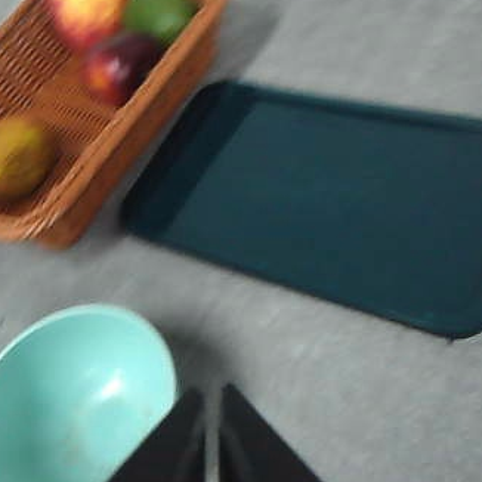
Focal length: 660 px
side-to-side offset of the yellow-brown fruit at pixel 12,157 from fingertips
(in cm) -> left by 14.7 centimetres
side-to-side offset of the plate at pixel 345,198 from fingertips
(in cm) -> right by 9.2 centimetres
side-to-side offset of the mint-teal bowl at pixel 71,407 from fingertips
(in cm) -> left by 8.5 centimetres
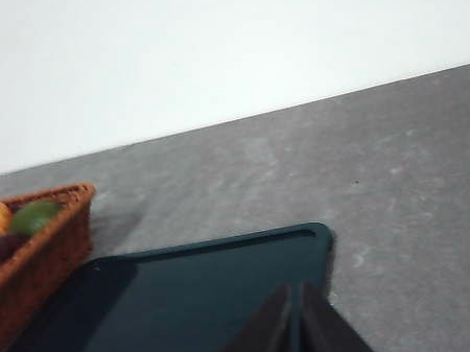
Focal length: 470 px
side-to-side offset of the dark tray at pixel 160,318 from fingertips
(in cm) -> left by 10.4 centimetres
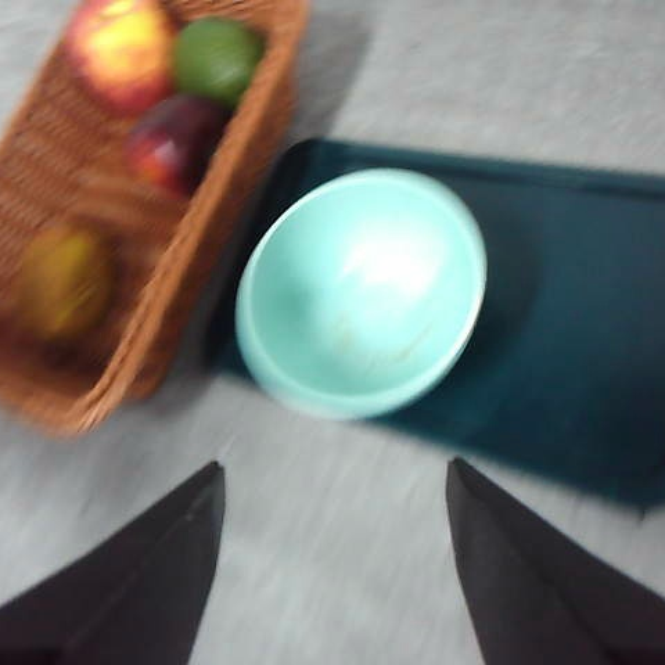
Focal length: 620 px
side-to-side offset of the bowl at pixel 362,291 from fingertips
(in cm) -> right by 1.7 centimetres
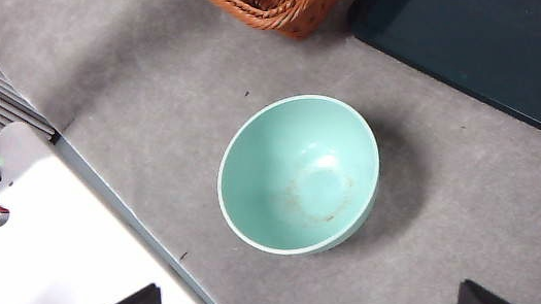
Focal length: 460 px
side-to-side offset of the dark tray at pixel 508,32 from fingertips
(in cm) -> right by 15.5 centimetres
